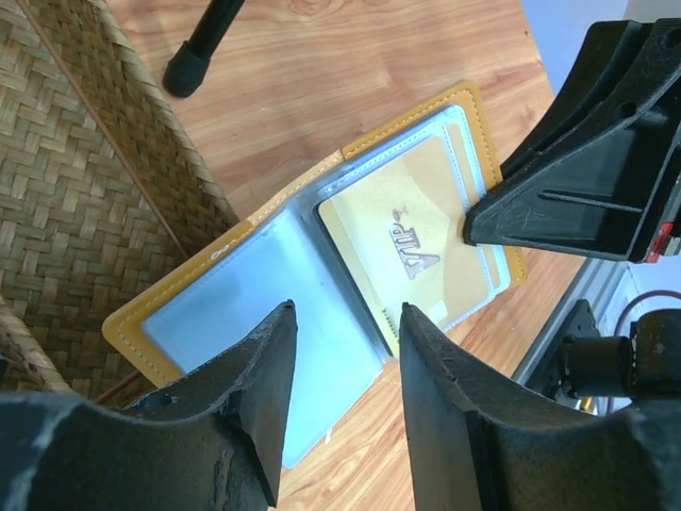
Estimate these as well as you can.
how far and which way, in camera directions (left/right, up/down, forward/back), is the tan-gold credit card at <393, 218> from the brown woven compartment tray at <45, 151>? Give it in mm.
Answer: Right by 152 millimeters; down by 33 millimeters; back by 28 millimeters.
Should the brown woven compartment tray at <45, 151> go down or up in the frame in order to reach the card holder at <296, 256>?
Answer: Down.
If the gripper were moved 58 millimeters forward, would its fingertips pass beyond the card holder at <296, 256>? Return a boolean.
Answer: True
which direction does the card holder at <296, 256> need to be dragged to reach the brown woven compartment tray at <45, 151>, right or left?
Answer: Left.
